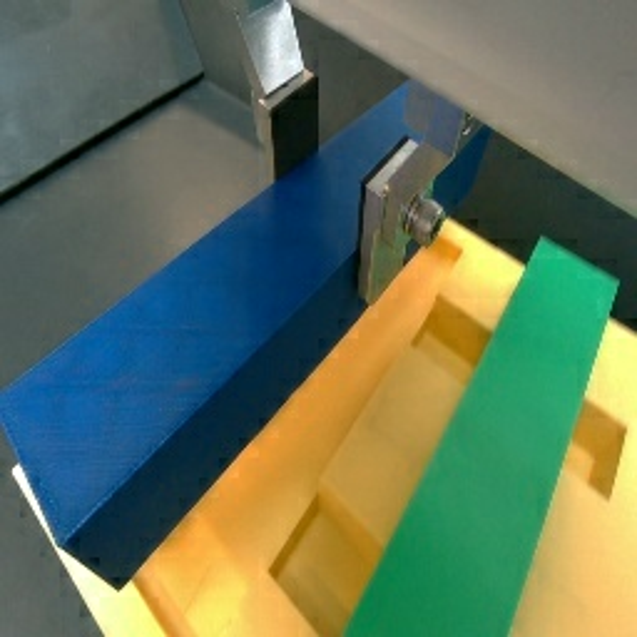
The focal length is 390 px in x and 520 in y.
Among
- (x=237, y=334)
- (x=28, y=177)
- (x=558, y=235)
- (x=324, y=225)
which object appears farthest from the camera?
(x=28, y=177)

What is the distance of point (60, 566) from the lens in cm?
18.9

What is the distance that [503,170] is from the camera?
0.272 m

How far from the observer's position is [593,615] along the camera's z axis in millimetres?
136

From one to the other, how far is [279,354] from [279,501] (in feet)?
0.216

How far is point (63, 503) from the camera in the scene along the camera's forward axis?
3.30 inches

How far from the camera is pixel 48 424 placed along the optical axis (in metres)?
0.092

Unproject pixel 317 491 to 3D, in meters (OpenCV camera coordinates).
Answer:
(0.002, 0.054, 0.162)

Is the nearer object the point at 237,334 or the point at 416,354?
the point at 237,334

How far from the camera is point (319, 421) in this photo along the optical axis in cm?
17.8

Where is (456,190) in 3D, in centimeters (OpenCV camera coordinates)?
(6.5, -4.3, 17.2)

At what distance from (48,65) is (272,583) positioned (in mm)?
385

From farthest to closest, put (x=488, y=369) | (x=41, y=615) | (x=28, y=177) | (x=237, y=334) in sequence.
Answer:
1. (x=28, y=177)
2. (x=41, y=615)
3. (x=488, y=369)
4. (x=237, y=334)

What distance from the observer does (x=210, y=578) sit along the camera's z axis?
143 mm

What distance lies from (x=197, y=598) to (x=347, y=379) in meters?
0.094

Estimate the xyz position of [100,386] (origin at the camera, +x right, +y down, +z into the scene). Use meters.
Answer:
(-0.053, 0.013, 0.098)

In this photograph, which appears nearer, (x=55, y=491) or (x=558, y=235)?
(x=55, y=491)

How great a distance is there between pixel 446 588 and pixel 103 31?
1.443 ft

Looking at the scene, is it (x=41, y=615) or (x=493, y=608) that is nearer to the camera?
(x=493, y=608)

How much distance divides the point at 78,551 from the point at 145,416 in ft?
0.083

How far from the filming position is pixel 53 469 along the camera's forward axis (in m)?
0.087

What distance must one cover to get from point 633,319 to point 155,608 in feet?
1.004

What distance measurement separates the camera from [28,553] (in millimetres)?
191
